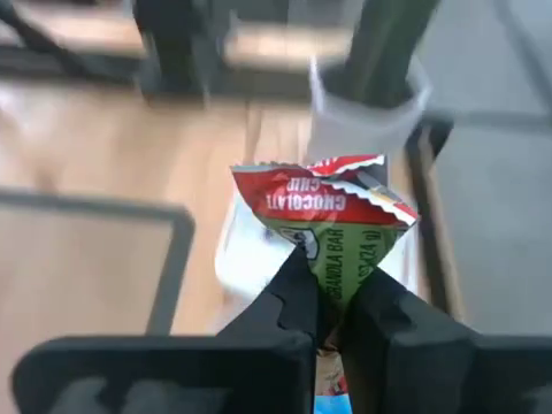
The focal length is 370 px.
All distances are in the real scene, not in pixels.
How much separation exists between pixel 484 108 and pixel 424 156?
173.0cm

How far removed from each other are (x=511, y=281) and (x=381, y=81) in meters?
1.336

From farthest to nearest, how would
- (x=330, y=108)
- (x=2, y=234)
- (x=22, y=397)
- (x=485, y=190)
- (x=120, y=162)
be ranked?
1. (x=485, y=190)
2. (x=120, y=162)
3. (x=2, y=234)
4. (x=330, y=108)
5. (x=22, y=397)

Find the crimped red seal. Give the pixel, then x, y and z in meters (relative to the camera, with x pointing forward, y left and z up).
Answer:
(322, 189), at (0.082, -0.010, 0.004)

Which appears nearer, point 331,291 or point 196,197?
point 331,291

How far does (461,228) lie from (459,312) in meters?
1.242

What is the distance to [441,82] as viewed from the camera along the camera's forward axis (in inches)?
81.40

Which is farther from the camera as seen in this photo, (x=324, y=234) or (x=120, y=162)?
(x=120, y=162)

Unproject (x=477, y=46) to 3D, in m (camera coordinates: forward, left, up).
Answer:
(2.283, -1.274, 1.011)

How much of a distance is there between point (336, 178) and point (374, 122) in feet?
1.155

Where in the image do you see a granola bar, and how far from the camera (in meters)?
[326,219], 0.081 meters

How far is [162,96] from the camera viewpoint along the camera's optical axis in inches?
24.16

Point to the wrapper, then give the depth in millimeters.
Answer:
[331, 286], 86 millimeters

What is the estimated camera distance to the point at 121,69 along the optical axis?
62.8 centimetres

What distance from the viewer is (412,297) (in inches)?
2.92

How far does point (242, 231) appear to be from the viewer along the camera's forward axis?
1.527 feet

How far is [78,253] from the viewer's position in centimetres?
46.4

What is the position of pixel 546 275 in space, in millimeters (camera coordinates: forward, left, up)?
(1413, -1062, -269)

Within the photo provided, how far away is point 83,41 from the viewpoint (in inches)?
26.92

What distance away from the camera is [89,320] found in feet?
1.374
